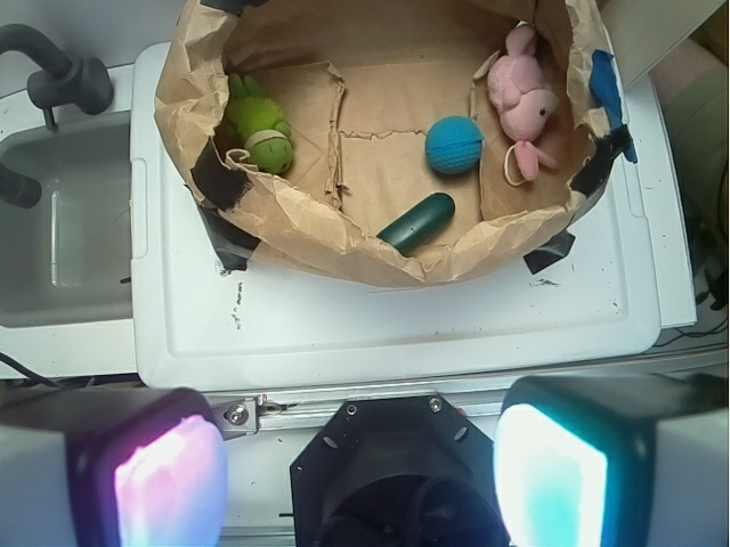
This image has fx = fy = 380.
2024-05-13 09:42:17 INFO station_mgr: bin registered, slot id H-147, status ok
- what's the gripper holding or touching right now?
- it isn't holding or touching anything.
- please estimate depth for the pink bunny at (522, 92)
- 26.2 centimeters.
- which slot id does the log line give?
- the slot id is H-147.
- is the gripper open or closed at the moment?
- it's open
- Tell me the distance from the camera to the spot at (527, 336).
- 27.8 centimeters.
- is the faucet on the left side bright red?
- no, it's dark grey
